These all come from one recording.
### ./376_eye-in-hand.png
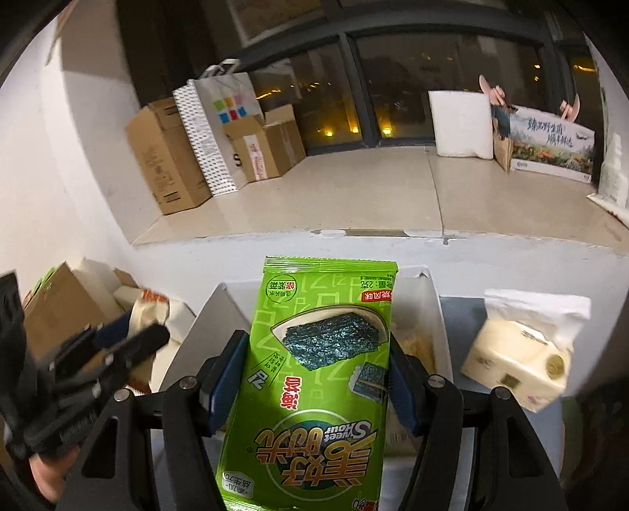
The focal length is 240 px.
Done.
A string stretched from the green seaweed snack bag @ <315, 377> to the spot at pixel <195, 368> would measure 241 mm.
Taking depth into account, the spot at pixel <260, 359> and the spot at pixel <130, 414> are 63 mm apart.
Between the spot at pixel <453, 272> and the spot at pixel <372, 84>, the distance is 667 mm.
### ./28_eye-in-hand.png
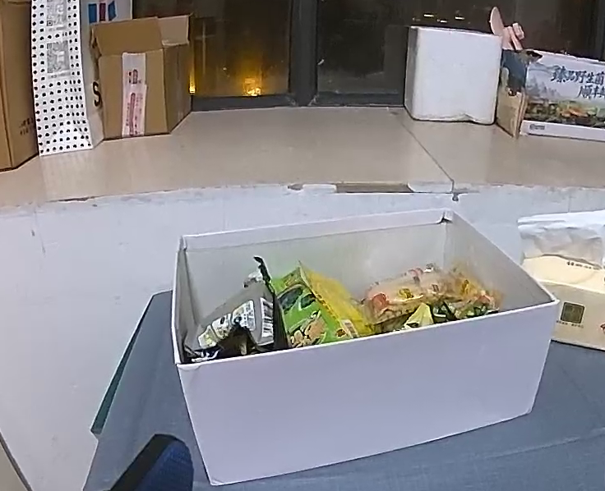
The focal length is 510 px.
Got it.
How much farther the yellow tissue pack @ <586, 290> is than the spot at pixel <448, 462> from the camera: 94 mm.
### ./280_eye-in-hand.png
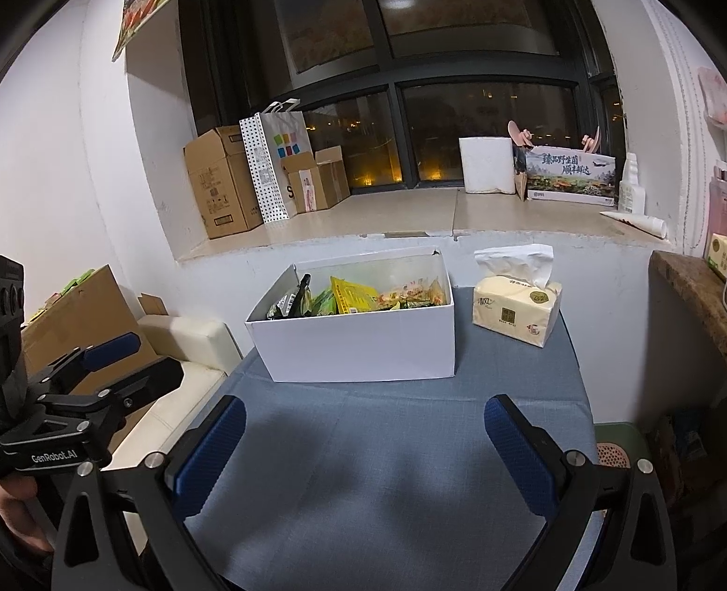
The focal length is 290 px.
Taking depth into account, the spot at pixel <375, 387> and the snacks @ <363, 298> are 156 mm apart.
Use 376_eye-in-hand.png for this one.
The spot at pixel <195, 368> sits 267 mm from the camera.
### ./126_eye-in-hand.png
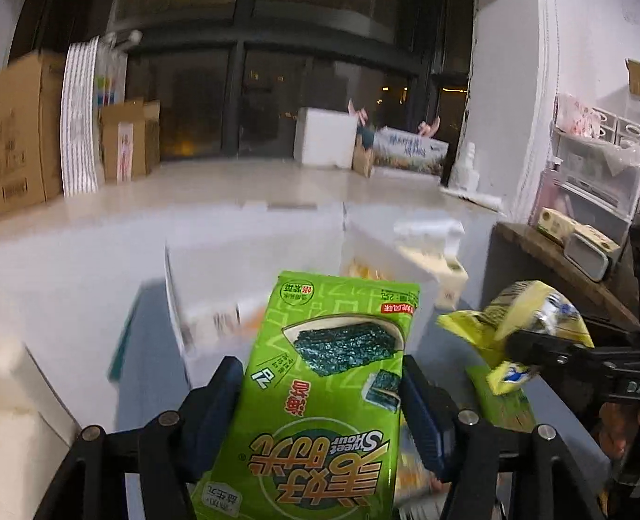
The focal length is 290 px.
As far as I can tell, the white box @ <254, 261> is 409 mm from the camera.
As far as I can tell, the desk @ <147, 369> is 288 mm from the camera.
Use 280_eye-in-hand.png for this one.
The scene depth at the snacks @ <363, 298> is 484 mm.
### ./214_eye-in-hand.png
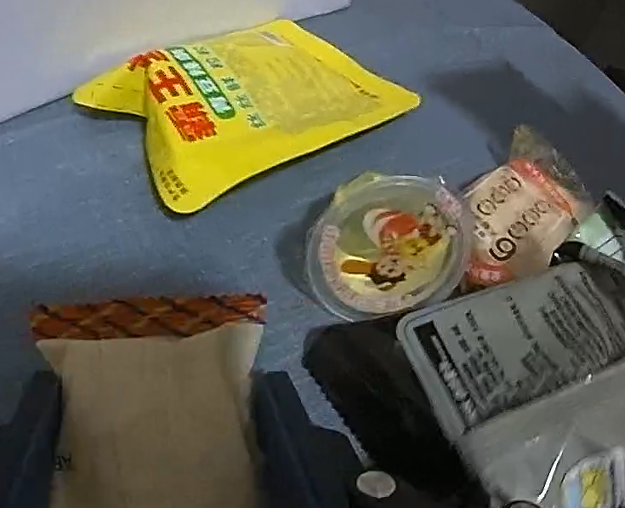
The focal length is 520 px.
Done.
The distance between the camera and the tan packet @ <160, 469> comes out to 101 mm.
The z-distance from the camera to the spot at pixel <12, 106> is 167 mm.
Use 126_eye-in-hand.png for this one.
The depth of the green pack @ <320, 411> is 101 mm.
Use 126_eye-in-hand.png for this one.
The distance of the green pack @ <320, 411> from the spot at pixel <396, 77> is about 1222 mm.
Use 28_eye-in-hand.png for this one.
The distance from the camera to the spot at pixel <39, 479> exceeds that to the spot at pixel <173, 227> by 206 mm.
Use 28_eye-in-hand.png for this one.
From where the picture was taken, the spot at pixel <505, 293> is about 424 mm away.
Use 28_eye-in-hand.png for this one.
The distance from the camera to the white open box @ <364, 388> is 338 mm.
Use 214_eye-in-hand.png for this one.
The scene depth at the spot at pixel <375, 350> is 130 mm.
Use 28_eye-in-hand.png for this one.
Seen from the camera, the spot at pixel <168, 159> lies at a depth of 718 mm.
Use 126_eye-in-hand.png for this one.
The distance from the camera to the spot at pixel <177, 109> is 783 mm.
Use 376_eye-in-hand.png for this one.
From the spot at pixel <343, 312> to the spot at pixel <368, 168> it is 528 mm.
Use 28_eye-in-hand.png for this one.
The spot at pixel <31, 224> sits 595 mm from the camera.
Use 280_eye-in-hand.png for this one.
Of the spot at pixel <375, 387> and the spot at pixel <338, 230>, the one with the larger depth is the spot at pixel <338, 230>.
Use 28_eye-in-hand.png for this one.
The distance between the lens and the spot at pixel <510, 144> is 781 mm.
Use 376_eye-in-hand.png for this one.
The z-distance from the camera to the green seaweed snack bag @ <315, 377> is 95 mm.
